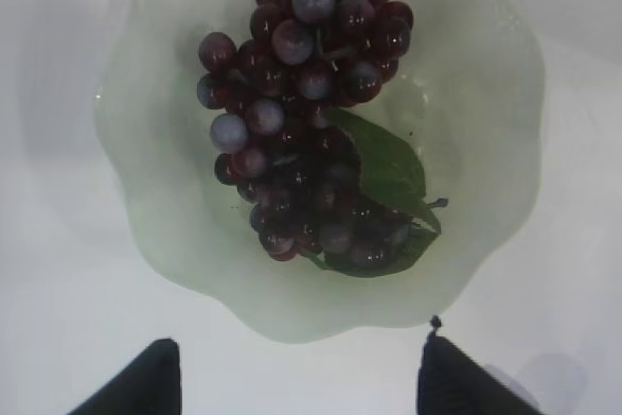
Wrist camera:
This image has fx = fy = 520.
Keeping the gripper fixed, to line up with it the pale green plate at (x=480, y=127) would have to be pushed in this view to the left.
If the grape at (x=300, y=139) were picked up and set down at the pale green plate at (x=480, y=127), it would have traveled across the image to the right.
